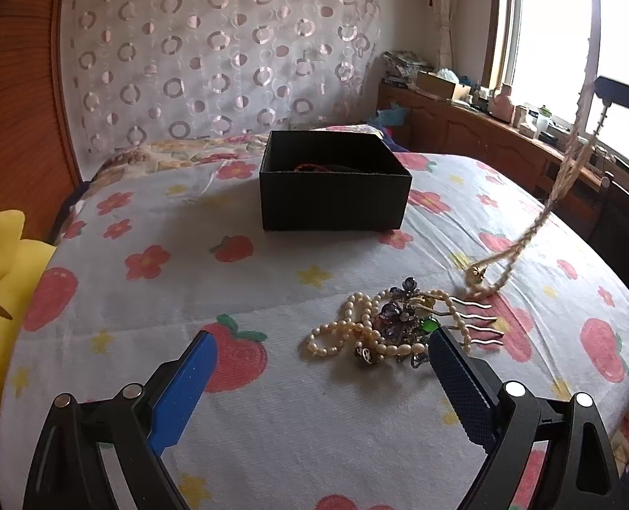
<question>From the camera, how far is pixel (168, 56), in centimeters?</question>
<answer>133.2 cm</answer>
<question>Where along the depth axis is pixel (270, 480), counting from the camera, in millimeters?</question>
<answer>100 mm</answer>
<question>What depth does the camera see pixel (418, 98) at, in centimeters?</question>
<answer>163.7 cm</answer>
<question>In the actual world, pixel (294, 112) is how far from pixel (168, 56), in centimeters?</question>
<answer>106.0 cm</answer>
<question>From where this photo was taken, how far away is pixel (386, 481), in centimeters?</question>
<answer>10.0 cm</answer>
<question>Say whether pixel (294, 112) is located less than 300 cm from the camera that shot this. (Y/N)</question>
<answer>Y</answer>
